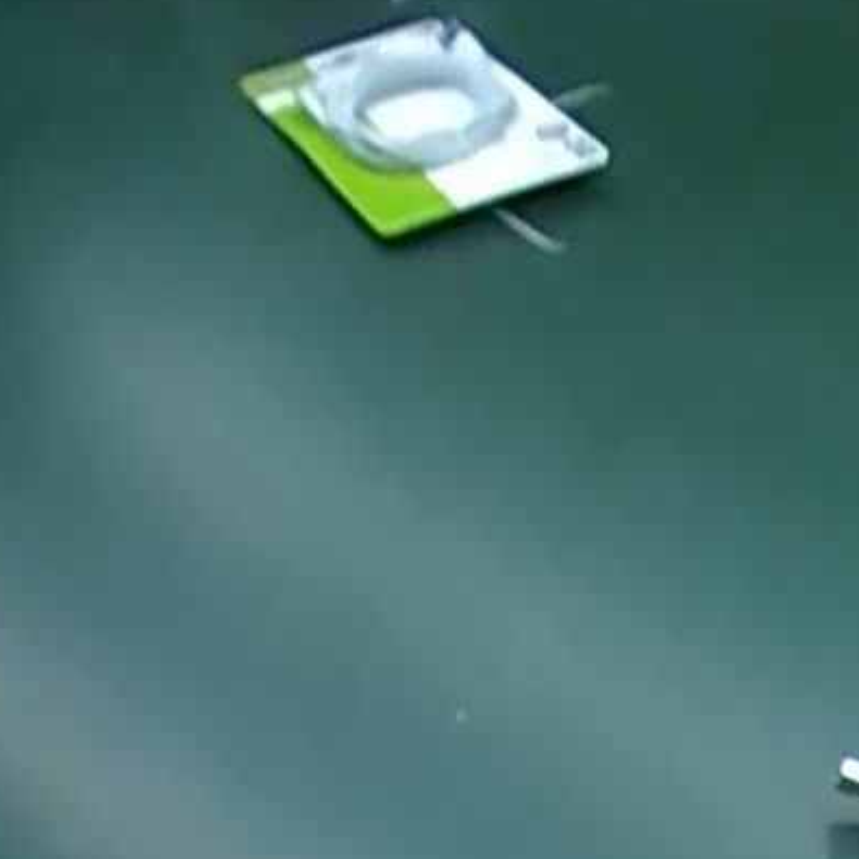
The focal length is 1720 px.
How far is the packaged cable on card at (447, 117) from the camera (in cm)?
69.5
